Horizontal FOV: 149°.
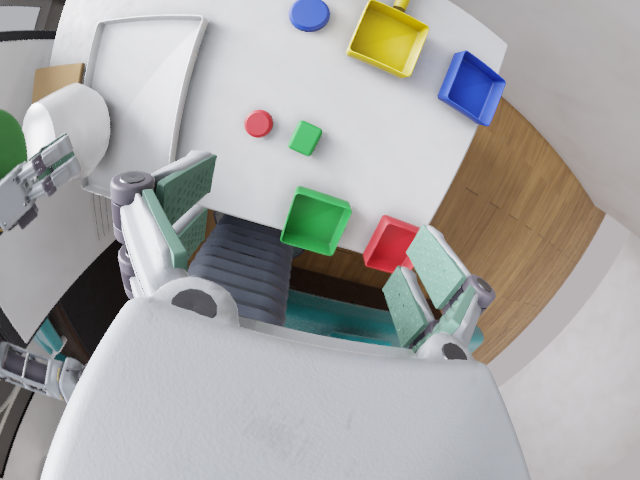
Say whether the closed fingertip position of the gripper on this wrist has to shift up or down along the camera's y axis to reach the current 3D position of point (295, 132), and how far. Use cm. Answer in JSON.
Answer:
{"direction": "up", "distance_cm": 19.2}

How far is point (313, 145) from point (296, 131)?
0.041 m

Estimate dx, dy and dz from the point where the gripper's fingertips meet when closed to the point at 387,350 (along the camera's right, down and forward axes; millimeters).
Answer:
(19, 29, -81)

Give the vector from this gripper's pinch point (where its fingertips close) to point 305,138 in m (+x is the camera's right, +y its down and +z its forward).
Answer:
(-0.022, -0.182, 0.296)

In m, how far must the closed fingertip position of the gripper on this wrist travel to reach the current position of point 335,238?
0.420

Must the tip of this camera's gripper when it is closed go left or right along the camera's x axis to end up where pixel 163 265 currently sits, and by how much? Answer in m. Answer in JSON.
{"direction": "left", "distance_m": 0.029}

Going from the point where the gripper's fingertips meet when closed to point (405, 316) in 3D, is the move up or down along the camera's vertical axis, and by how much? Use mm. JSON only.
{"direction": "down", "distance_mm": 45}

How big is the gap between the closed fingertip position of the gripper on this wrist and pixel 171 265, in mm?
88

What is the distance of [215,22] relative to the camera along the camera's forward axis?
1.022ft

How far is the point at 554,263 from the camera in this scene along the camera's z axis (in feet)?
6.182

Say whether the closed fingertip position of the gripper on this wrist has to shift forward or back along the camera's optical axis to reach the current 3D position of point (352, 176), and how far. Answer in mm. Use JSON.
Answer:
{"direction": "forward", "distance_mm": 364}

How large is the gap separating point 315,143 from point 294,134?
0.140ft

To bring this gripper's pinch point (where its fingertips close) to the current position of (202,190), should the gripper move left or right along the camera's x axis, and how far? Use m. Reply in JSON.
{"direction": "left", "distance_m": 0.049}

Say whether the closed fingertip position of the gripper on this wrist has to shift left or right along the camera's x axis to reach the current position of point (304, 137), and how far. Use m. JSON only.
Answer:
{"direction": "left", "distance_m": 0.024}

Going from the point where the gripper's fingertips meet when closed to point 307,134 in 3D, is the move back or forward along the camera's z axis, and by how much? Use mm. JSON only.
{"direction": "forward", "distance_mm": 292}

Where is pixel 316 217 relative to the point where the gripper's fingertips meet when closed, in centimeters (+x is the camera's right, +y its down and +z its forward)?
(-0.3, -4.5, 40.9)

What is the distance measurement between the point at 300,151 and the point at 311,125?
0.054 meters

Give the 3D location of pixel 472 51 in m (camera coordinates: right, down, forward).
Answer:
(0.322, -0.398, 0.337)

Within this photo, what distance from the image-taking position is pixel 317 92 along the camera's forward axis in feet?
1.324

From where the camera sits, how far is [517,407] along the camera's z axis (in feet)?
9.948
